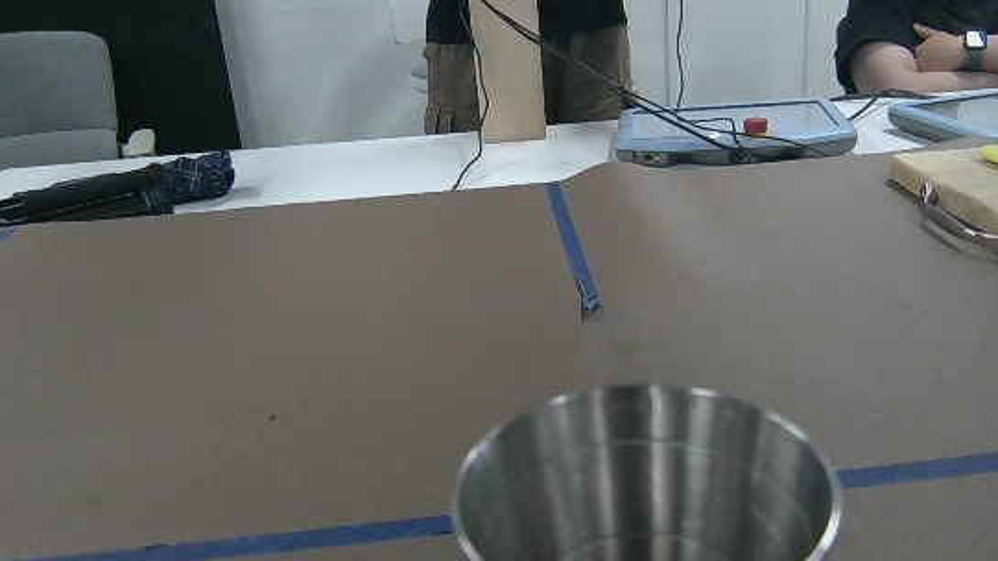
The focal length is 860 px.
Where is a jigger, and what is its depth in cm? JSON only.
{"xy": [646, 528], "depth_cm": 14.3}
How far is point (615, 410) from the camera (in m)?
0.133
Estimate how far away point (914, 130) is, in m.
1.120
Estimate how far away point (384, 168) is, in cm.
115.4
